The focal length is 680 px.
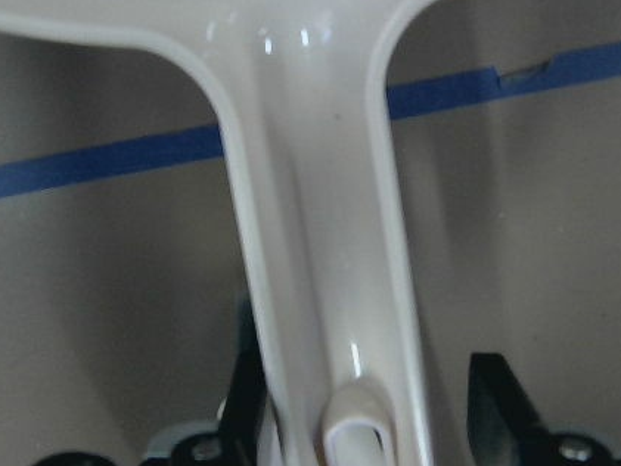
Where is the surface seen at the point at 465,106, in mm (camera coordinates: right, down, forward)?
(43, -35, 190)

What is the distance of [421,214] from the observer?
202 millimetres

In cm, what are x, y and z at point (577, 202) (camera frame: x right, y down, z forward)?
(8.0, -0.9, 20.3)

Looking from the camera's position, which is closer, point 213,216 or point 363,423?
point 363,423

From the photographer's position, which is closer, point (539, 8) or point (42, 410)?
point (539, 8)

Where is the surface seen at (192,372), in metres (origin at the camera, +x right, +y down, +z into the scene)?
(-0.038, 0.044, 0.219)

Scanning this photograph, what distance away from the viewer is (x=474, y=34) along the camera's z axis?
0.598 feet

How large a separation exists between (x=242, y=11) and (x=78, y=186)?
0.072 metres

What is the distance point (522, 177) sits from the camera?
0.199 metres

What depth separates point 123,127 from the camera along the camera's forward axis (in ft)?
0.615

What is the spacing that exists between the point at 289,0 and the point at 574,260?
0.119 metres

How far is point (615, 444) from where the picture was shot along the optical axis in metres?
0.239

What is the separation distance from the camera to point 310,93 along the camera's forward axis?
15.8 centimetres

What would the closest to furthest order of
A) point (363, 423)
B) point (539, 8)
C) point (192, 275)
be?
point (363, 423) < point (539, 8) < point (192, 275)

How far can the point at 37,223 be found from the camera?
0.197 meters

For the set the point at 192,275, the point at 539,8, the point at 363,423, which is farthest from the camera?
the point at 192,275

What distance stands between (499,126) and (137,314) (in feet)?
0.398

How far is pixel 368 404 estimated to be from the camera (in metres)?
0.156

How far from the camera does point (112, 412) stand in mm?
223

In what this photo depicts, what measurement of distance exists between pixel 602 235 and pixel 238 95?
0.398ft

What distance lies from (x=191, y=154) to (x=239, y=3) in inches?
1.93

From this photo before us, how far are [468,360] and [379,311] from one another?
0.074m

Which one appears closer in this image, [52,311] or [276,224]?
[276,224]
